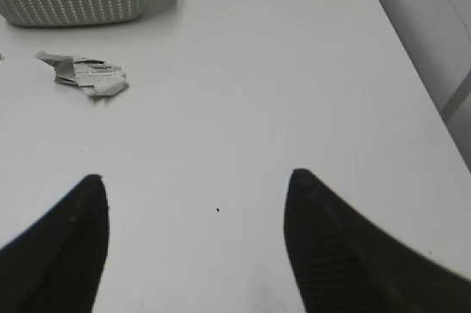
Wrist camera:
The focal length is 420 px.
Is the paper located at <85, 75> on the left or right of the gripper as seen in the photo? Answer in JSON.

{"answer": "left"}

If the end effector travels 0.2 metres straight along where it's pointed, does it stop short of the paper located at <85, 75>? Answer in JSON.

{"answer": true}

